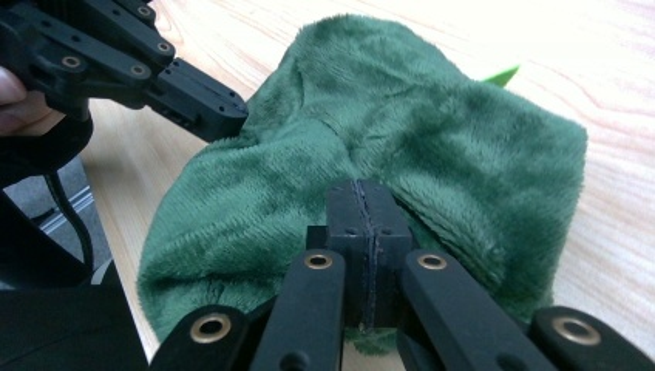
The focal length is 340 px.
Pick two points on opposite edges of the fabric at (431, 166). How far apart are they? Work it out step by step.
True size: about 13.8 cm
Opposite edges: (177, 181), (582, 158)
Apparent size = sqrt((582 - 177)^2 + (181 - 158)^2) = 406 px
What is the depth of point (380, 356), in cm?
11.9
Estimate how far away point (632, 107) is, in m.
0.165
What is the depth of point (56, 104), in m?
0.153
